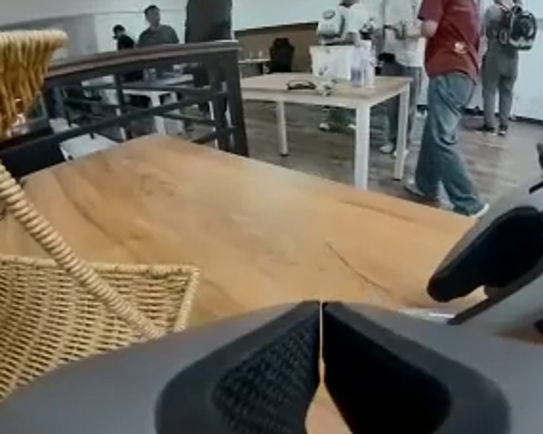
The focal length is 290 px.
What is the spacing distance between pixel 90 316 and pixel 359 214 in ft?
0.997

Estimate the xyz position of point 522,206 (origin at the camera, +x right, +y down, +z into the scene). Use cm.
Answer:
(15.8, 0.0, 14.3)

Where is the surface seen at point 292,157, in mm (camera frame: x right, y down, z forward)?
(189, -555, 2623)

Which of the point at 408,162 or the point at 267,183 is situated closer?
the point at 267,183

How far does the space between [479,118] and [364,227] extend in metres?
4.232

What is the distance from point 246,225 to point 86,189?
0.339 m

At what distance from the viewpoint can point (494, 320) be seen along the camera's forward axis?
0.126 m

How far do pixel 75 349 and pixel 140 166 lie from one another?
438mm

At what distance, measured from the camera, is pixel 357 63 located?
4.299ft

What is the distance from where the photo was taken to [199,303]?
0.264m

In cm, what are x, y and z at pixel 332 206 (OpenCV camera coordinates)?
(8.1, -1.3, 38.0)

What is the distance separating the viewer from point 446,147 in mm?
1367

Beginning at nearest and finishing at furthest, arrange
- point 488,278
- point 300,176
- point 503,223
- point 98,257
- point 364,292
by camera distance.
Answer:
point 503,223
point 488,278
point 364,292
point 98,257
point 300,176

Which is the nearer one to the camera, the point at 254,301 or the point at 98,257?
the point at 254,301

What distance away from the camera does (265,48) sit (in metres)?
5.262

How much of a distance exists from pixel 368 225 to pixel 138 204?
0.335 m

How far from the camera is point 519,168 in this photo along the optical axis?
1984 mm

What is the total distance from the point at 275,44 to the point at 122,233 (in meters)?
5.700

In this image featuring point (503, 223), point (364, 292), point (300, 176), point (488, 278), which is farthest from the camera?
point (300, 176)

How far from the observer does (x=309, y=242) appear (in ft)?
1.053

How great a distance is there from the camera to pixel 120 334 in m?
0.208

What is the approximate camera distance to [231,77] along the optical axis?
124.2cm

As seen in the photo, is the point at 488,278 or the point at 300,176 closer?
the point at 488,278
